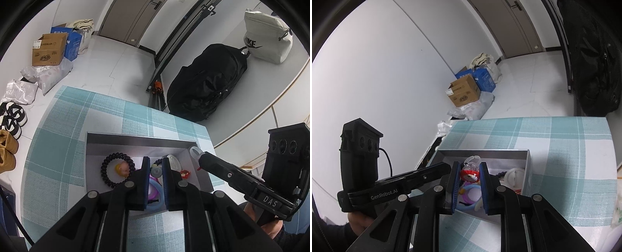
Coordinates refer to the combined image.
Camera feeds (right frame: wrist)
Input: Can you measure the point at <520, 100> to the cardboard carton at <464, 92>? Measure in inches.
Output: 20.0 in
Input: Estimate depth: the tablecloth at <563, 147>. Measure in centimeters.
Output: 16.1 cm
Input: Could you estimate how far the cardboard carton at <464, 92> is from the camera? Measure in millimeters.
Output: 1044 mm
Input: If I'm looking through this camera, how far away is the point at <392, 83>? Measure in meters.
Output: 0.761 m
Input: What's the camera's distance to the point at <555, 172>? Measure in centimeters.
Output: 14.6 cm
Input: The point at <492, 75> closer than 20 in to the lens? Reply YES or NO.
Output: NO
